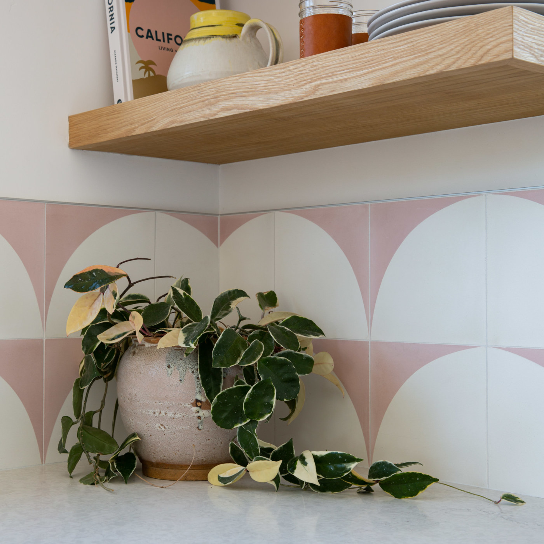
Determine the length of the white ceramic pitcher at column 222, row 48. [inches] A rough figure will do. It measures roughly 7 inches.
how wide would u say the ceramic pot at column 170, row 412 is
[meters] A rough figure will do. Close to 0.18 meters.
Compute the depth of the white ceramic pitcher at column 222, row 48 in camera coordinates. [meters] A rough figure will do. About 1.50 meters.
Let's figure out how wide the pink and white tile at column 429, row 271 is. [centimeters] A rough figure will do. Approximately 21 centimeters.
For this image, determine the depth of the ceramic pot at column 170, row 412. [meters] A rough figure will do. Approximately 1.42 meters.
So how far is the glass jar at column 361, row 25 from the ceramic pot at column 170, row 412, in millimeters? Best guess: 611 millimeters.
